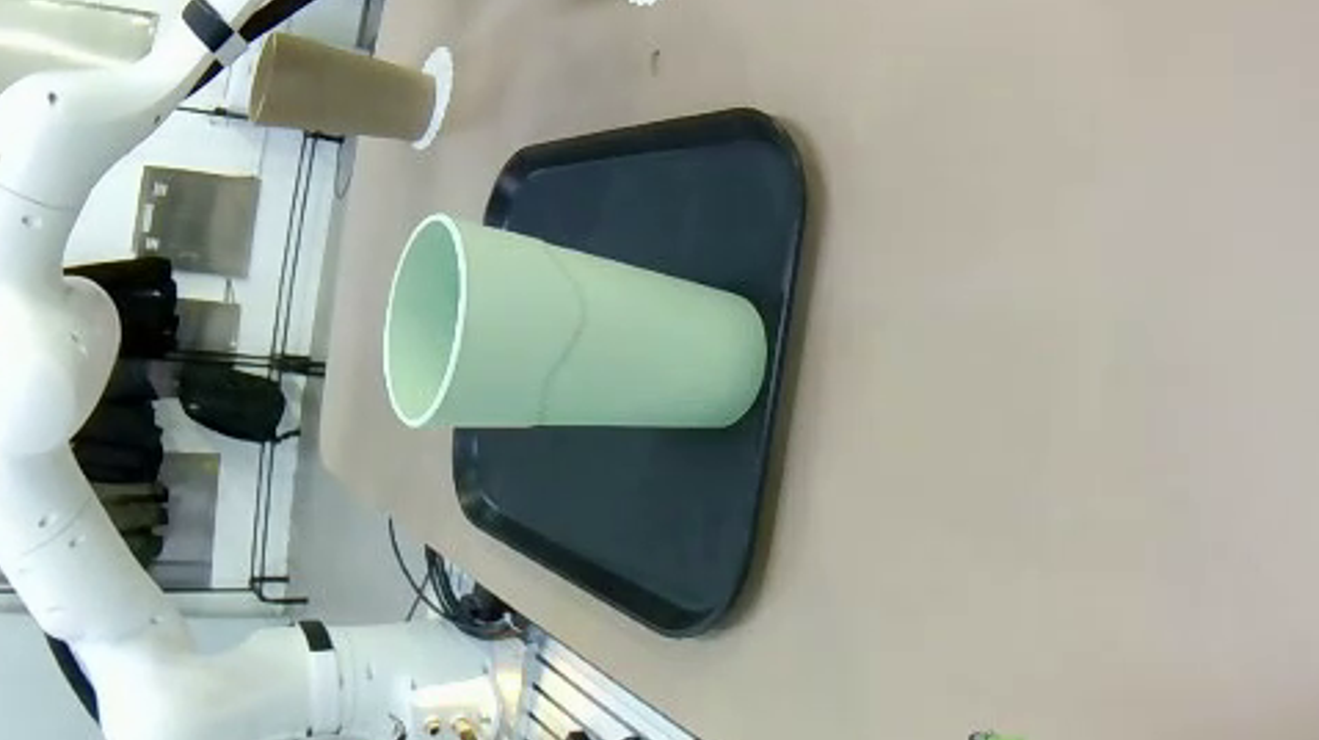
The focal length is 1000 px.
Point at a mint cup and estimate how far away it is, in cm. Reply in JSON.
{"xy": [514, 329], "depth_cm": 37.7}
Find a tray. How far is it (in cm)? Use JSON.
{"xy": [644, 514], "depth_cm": 54.5}
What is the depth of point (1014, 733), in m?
0.344
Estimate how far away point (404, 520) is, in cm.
83.7
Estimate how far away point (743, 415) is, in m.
0.476
